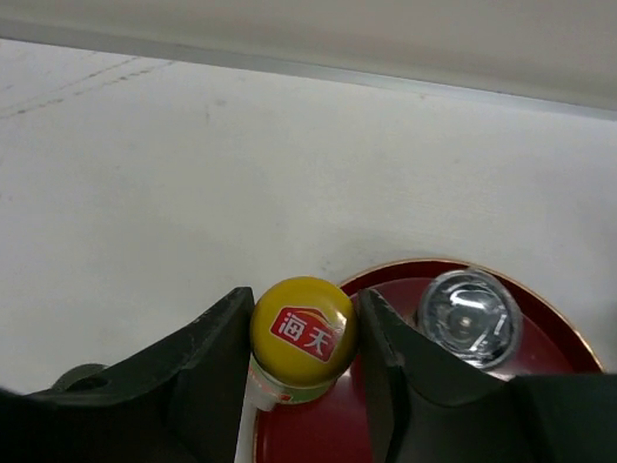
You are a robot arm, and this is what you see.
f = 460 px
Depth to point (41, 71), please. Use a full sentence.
Point (41, 71) sits 46.6 cm from the camera.
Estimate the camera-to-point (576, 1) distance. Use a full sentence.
Looking through the camera, point (576, 1) is about 41.5 cm away.
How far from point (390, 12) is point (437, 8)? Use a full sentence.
The distance from point (437, 8) to point (390, 12) is 4.4 cm.
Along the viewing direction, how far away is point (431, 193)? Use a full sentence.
Point (431, 193) is at a depth of 45.1 cm.
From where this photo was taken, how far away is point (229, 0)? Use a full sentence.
From the lens, point (229, 0) is about 45.4 cm away.
